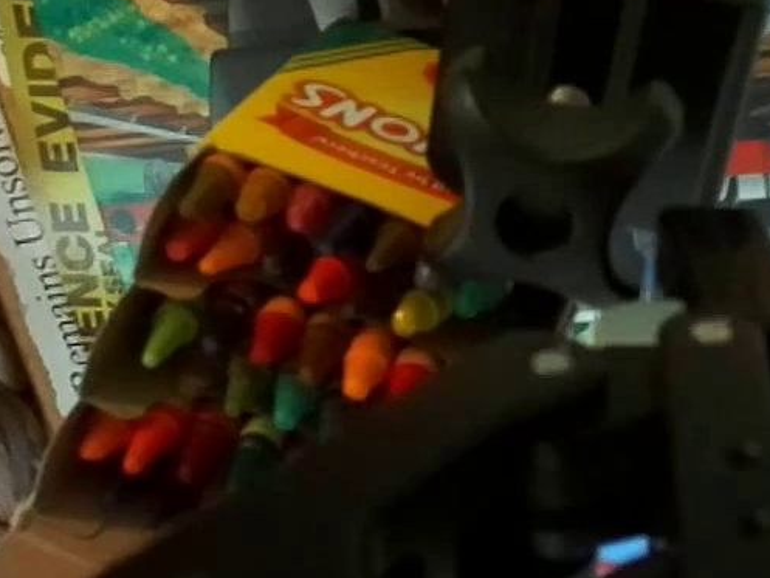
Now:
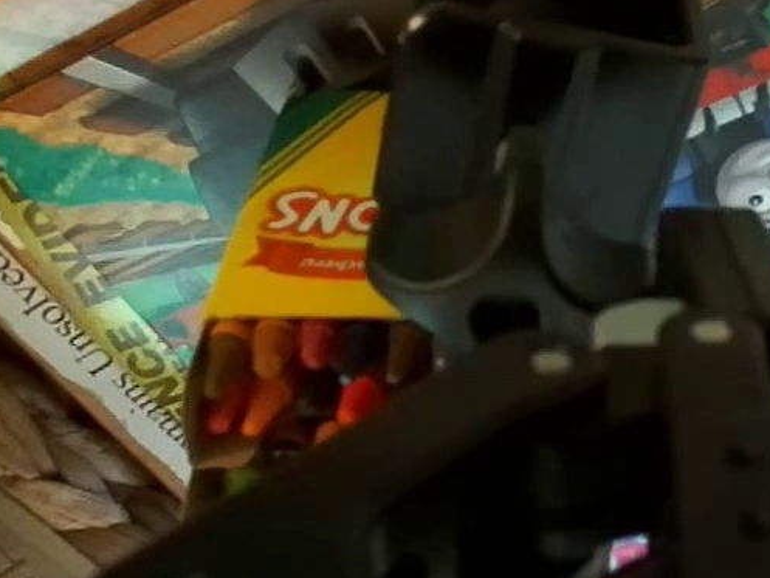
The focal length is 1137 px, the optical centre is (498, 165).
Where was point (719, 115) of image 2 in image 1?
[743, 189]
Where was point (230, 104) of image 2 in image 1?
[278, 7]
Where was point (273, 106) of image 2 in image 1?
[320, 21]
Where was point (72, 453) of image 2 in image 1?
out of view
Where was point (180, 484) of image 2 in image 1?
[52, 399]
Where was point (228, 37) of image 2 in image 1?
out of view
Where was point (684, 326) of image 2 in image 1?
on the gripper
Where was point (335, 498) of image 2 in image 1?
on the gripper
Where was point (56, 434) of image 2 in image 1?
out of view
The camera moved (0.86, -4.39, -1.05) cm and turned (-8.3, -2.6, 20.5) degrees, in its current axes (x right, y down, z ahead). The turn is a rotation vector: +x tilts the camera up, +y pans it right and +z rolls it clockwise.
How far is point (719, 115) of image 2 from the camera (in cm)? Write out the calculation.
Same point in image 1: (743, 189)
Lens distortion: small
Corrected for the turn = (743, 189) rotated by (8.3, 2.6, -20.5) degrees = (763, -73)
Shift in y = -73 − 115 = -188 px
Pixels from centre = -73 − 165 = -238 px
Depth = (focal length × move down − pixels from centre × move ahead) / shift = (1137 × (-4.39) − (-238) × (-1.05)) / (-188) = (-4991.43 − 249.9) / (-188) = -5241.33 / (-188) = 27.9 cm
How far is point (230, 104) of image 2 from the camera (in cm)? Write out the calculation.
Same point in image 1: (278, 7)
Lens distortion: small
Corrected for the turn = (278, 7) rotated by (8.3, 2.6, -20.5) degrees = (254, -79)
Shift in y = -79 − 104 = -183 px
Pixels from centre = -79 − 165 = -244 px
Depth = (focal length × move down − pixels from centre × move ahead) / shift = (1137 × (-4.39) − (-244) × (-1.05)) / (-183) = (-4991.43 − 256.2) / (-183) = -5247.63 / (-183) = 28.7 cm
